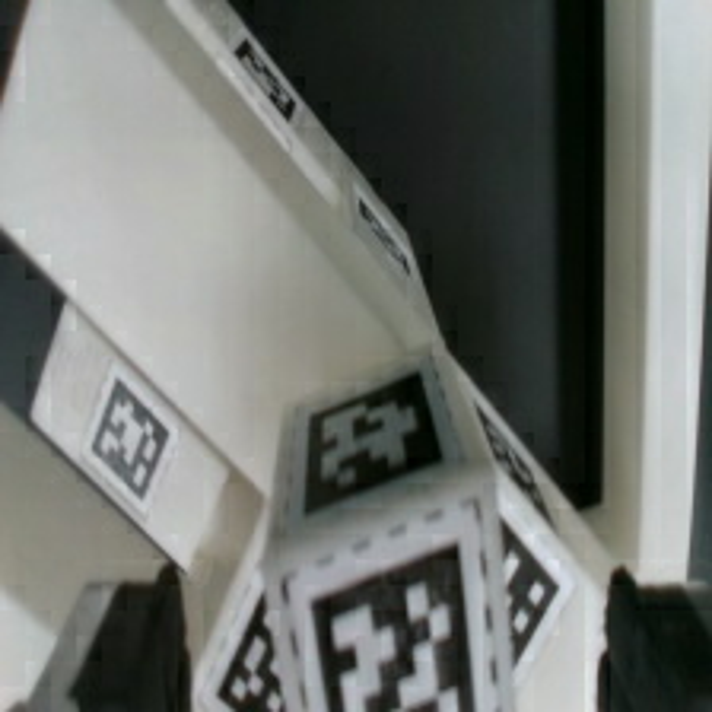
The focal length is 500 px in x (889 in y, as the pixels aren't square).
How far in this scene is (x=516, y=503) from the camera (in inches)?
4.14

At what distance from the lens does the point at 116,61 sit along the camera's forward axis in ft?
0.277

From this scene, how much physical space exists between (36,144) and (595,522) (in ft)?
0.694

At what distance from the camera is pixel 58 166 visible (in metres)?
0.087

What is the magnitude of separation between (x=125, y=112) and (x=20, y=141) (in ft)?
0.059

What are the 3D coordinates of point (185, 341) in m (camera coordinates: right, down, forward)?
(-0.033, -0.001, 0.094)

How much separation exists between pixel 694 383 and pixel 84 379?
0.211m

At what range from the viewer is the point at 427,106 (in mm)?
185

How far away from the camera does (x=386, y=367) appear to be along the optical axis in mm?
94

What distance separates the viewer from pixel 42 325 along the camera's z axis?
19.4 centimetres

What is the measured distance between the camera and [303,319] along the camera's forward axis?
0.310 feet

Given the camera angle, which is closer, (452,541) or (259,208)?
(452,541)

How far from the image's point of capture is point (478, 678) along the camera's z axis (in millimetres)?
70

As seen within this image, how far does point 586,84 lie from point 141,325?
164 millimetres

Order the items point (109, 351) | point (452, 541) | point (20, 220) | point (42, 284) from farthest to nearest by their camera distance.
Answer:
point (42, 284) > point (109, 351) > point (20, 220) > point (452, 541)

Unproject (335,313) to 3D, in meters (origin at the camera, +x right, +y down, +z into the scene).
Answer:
(-0.005, -0.004, 0.094)

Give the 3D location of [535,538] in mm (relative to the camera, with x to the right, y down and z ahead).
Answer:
(37, 22, 107)

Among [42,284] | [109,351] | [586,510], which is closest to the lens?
[109,351]

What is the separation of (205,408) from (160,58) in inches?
1.42

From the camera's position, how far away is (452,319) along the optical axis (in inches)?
7.92

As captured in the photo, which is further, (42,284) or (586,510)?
(586,510)

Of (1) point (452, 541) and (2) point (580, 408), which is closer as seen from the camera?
(1) point (452, 541)

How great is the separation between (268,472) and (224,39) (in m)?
0.087
